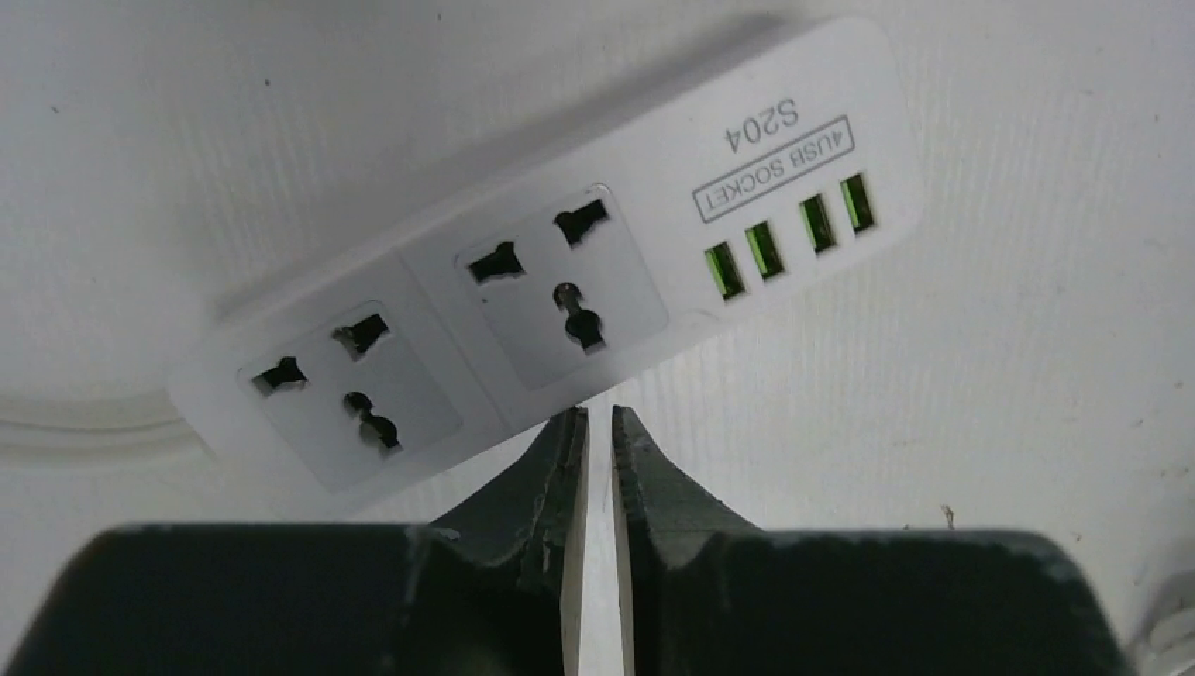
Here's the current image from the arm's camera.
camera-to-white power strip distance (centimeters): 12.1
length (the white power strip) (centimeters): 16.2
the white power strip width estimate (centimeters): 5.0
